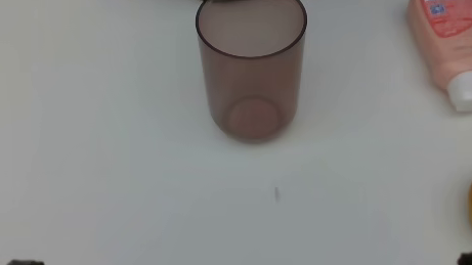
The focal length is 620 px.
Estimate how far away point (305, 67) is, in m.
0.479
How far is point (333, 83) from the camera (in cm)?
46.8
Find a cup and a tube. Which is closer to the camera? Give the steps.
Cup: at (250, 60), depth ≈ 35.7 cm
Tube: at (453, 45), depth ≈ 44.2 cm
Comparison: 35.7 < 44.2
Answer: cup
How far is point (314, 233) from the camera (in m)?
0.392
